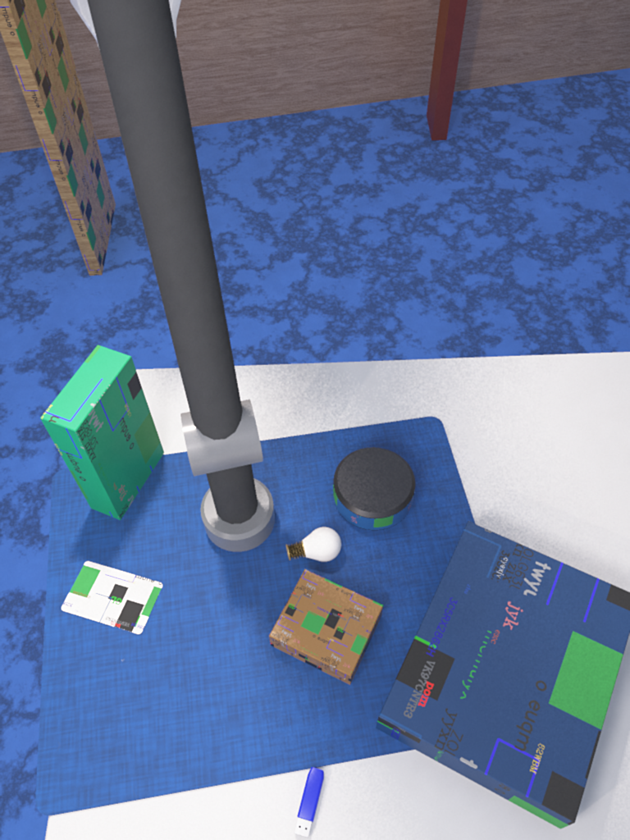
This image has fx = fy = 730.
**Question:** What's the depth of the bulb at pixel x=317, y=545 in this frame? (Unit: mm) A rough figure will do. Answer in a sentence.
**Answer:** The z-distance from the camera to the bulb at pixel x=317, y=545 is 714 mm.

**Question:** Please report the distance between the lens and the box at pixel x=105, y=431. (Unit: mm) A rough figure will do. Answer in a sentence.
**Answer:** The depth at the box at pixel x=105, y=431 is 678 mm.

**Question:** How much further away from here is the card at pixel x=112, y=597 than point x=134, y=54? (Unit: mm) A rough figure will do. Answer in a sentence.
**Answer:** The offset in depth of the card at pixel x=112, y=597 relative to point x=134, y=54 is 321 mm.

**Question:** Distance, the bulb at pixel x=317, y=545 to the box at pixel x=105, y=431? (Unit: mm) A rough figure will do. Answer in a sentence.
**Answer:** The distance from the bulb at pixel x=317, y=545 to the box at pixel x=105, y=431 is 230 mm.

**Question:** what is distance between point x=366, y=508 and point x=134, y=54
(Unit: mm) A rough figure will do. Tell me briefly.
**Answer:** Straight-line distance, point x=366, y=508 to point x=134, y=54: 467 mm.

